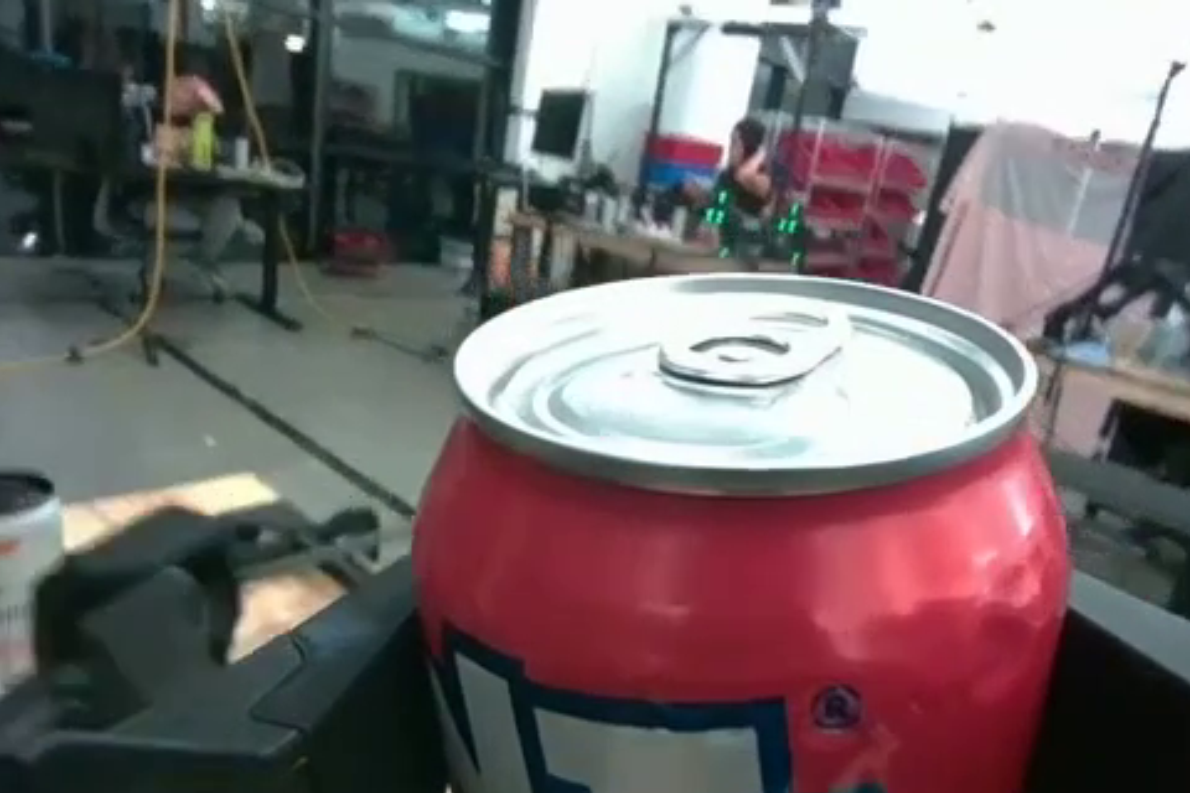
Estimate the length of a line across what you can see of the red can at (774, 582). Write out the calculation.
Real span ≈ 5.7 cm
Edges: (417, 582), (1069, 582)
Span in the image = 1069 - 417 = 652 px
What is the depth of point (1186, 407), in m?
2.245
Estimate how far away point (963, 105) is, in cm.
459.7
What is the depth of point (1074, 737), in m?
0.080
